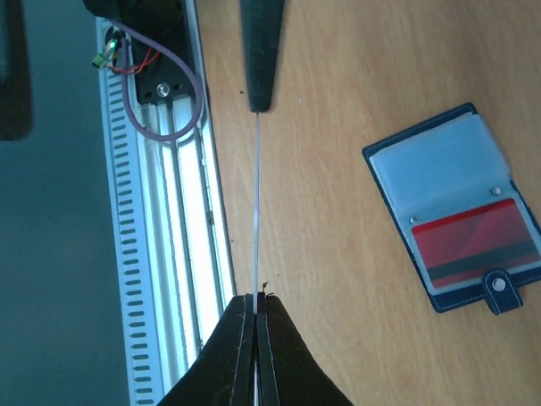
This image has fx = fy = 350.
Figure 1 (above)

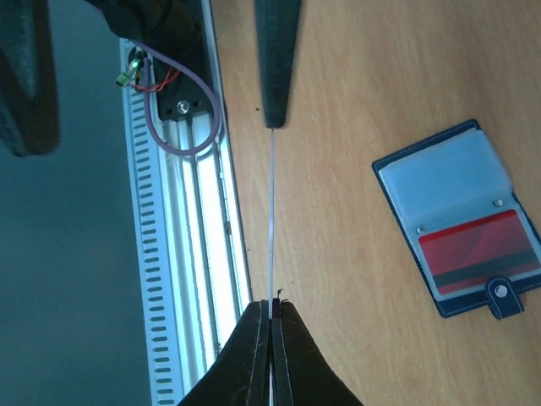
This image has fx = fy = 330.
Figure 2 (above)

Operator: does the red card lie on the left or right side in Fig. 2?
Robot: right
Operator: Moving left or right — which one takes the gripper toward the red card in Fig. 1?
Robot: right
